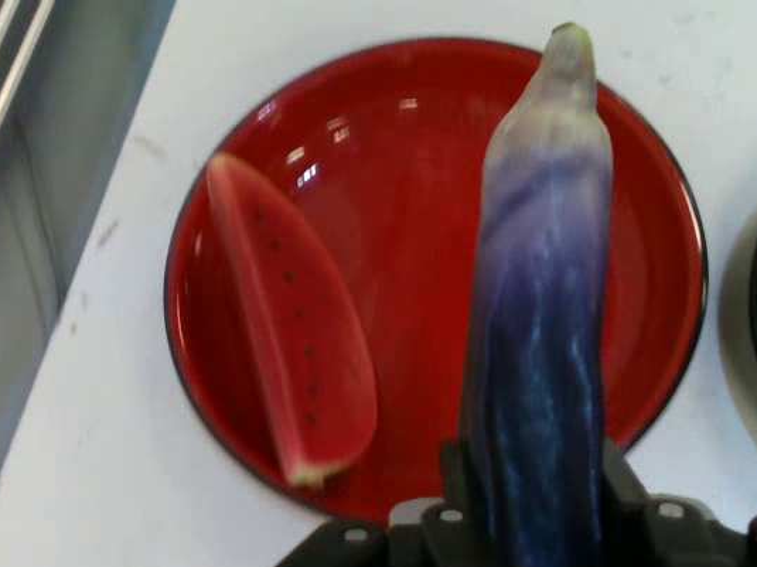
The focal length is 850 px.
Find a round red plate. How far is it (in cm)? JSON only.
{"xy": [374, 142], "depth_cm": 44.9}
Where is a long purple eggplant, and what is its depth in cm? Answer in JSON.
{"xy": [531, 410], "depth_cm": 15.1}
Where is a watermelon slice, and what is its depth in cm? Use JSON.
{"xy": [307, 340], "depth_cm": 35.9}
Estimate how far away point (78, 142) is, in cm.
77.2
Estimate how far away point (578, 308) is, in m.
0.152
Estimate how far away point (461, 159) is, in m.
0.440
